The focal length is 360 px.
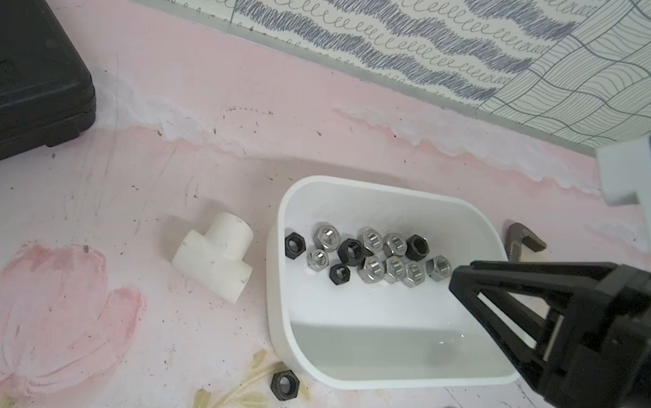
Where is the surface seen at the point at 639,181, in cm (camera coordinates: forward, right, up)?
(20.1, 14.5, 0.9)

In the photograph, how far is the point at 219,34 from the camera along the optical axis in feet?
1.45

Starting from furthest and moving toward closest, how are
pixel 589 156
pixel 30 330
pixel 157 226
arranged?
1. pixel 589 156
2. pixel 157 226
3. pixel 30 330

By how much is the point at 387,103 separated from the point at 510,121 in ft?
0.82

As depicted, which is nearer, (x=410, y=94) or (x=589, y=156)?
(x=410, y=94)

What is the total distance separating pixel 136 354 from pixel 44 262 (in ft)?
0.32

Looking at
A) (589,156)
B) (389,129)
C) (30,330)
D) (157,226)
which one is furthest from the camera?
(589,156)

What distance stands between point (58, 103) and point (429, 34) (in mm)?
449

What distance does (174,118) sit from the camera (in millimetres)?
353

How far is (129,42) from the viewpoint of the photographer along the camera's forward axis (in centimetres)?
37.0

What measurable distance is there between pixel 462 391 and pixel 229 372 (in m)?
0.24

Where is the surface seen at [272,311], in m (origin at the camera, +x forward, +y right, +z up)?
(0.277, -0.043, -0.080)

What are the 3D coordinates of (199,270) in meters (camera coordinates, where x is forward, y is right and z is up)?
(0.274, -0.102, -0.050)

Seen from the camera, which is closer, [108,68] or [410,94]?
[108,68]

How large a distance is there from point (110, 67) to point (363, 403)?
38.9 centimetres

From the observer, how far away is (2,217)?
0.785 ft

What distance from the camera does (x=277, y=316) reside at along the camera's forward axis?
0.869 ft

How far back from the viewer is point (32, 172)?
265mm

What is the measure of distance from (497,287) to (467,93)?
16.61 inches

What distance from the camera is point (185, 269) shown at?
277mm

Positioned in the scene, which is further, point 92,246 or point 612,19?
point 612,19

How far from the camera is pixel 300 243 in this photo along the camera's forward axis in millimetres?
352

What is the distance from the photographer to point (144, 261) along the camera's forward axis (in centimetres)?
27.7
